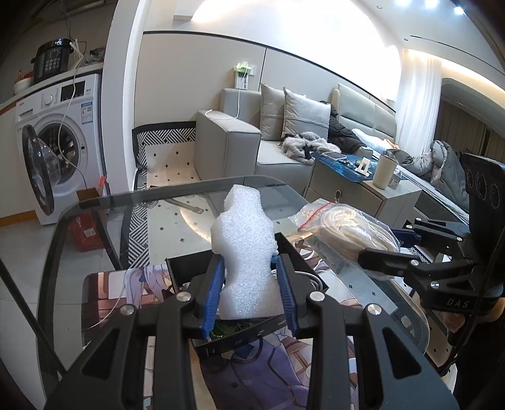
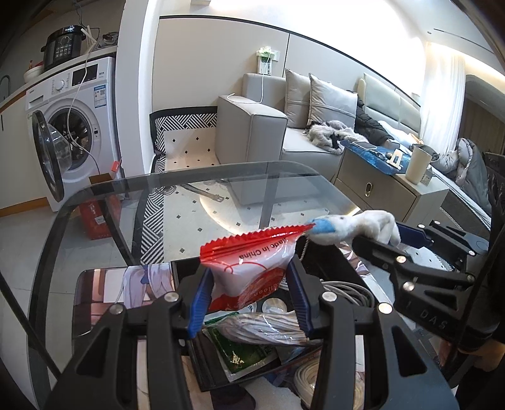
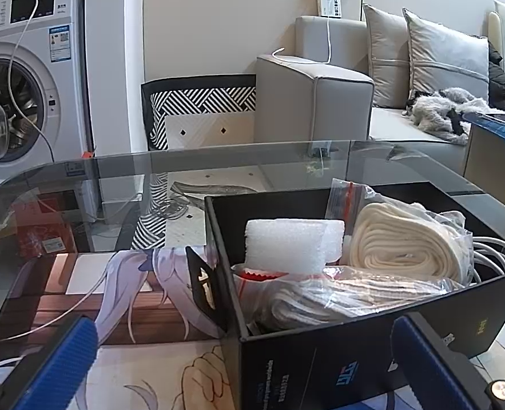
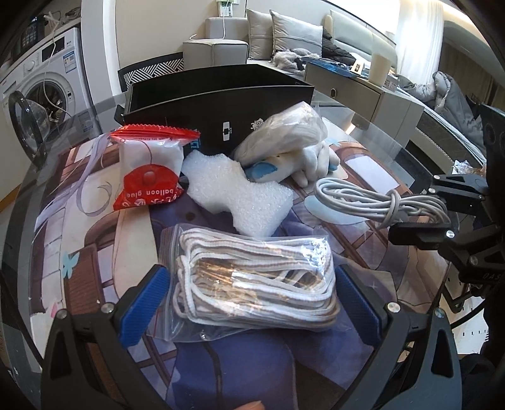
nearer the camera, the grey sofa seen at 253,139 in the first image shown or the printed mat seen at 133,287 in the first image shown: the printed mat
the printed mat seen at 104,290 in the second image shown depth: 0.185 metres
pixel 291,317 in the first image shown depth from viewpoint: 0.074 metres
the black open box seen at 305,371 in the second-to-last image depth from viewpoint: 0.136 metres
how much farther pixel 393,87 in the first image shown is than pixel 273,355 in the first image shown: 1.943 metres
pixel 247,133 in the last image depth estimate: 0.173 metres
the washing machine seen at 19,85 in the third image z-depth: 0.891 metres
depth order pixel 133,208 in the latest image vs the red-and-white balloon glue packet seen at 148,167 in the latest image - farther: pixel 133,208 in the latest image
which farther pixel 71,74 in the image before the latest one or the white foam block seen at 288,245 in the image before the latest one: pixel 71,74 in the image before the latest one
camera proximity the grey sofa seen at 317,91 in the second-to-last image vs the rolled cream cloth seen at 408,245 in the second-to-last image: the rolled cream cloth
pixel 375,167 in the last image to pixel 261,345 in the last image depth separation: 0.116 metres
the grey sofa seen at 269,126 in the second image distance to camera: 0.806 metres
